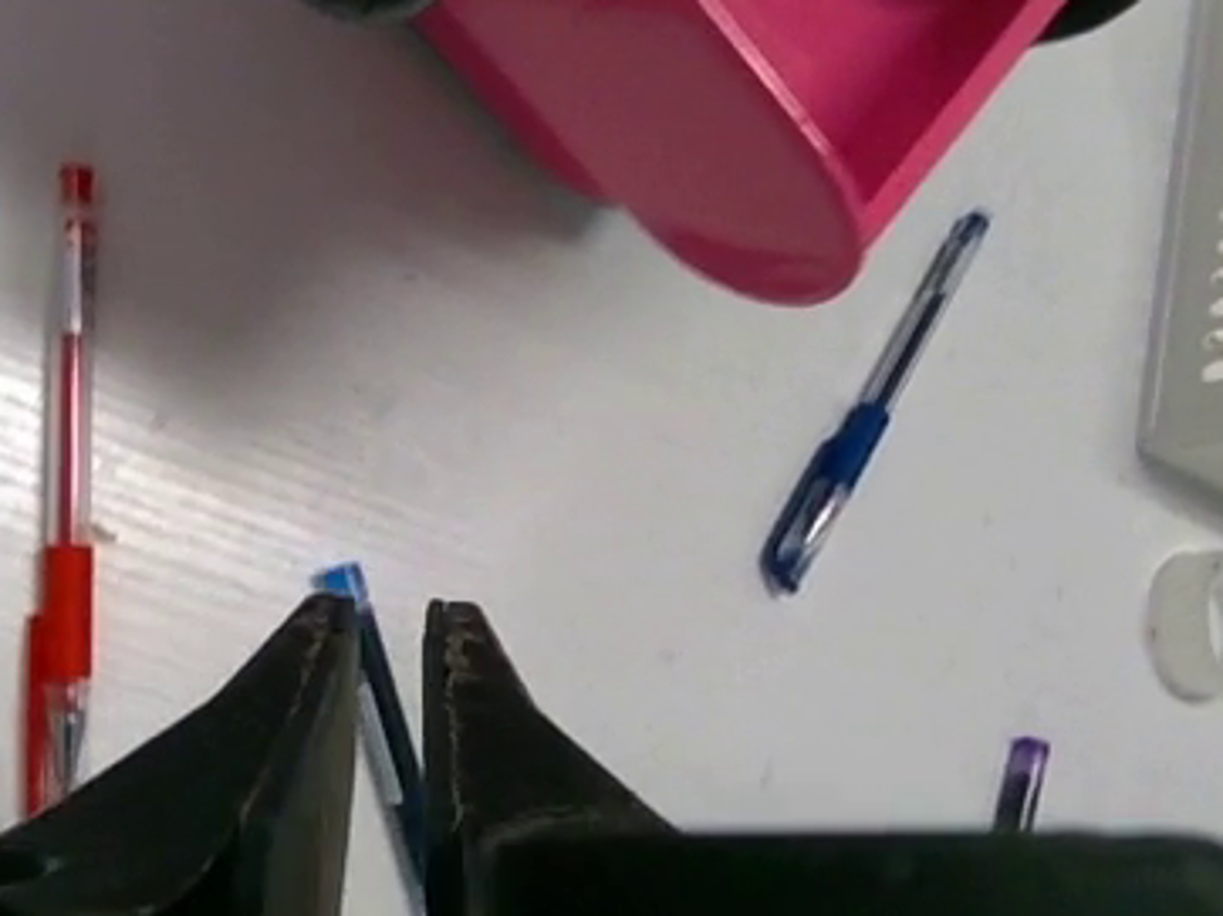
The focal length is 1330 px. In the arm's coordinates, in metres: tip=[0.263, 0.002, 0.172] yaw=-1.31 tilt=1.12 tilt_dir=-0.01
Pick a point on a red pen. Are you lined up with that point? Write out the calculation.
Red pen: at (62, 627)
Going straight down, the gripper lands at: (66, 660)
Gap right in the picture ≈ -0.002 m
Gap up in the picture ≈ 0.007 m
Picture right, in the arm's axes = (cos(yaw), sin(yaw)) = (cos(-1.31), sin(-1.31)) = (0.258, -0.966)
Picture up, in the arm's axes = (-sin(yaw), cos(yaw)) = (0.966, 0.258)
Move = gap right · picture right + gap up · picture up = -0.002 · (0.258, -0.966) + 0.007 · (0.966, 0.258) = (0.006, 0.004) m
Target = tip + move = (0.263, 0.002) + (0.006, 0.004) = (0.269, 0.006) m
Distance to move = √(0.006² + 0.004²) = 0.007 m
Lined up (within 0.02 m)? 0.007 < 0.02, so yes
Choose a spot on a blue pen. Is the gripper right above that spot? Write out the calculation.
Blue pen: at (826, 485)
Going straight down, the gripper lands at: (66, 660)
Gap right in the picture ≈ 0.216 m
Gap up in the picture ≈ 0.055 m
Picture right, in the arm's axes = (cos(yaw), sin(yaw)) = (cos(-1.31), sin(-1.31)) = (0.258, -0.966)
Picture up, in the arm's axes = (-sin(yaw), cos(yaw)) = (0.966, 0.258)
Move = gap right · picture right + gap up · picture up = 0.216 · (0.258, -0.966) + 0.055 · (0.966, 0.258) = (0.109, -0.194) m
Target = tip + move = (0.263, 0.002) + (0.109, -0.194) = (0.372, -0.192) m
Distance to move = √(0.109² + (-0.194)²) = 0.223 m
Lined up (within 0.02 m)? 0.223 ≥ 0.02, so no
